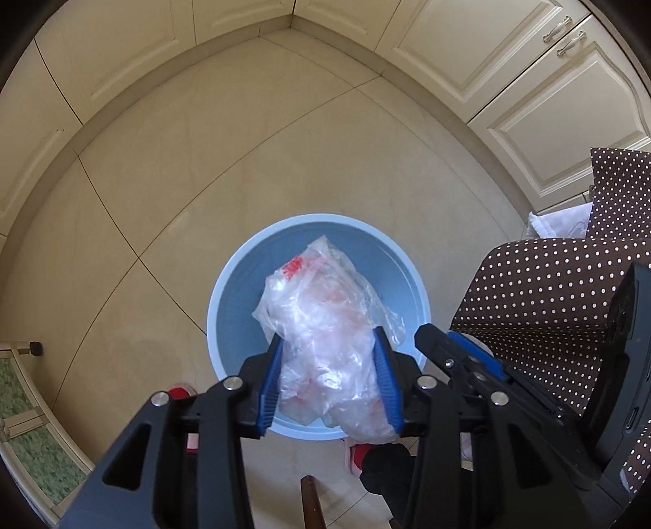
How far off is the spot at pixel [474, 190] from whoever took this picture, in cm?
67 cm.
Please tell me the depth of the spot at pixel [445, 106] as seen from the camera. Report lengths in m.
0.63 m.
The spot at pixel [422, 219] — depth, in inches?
23 in.
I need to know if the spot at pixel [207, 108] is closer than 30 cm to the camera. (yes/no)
No.
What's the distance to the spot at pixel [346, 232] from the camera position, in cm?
28 cm.
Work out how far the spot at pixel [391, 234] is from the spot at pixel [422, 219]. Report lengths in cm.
11 cm.
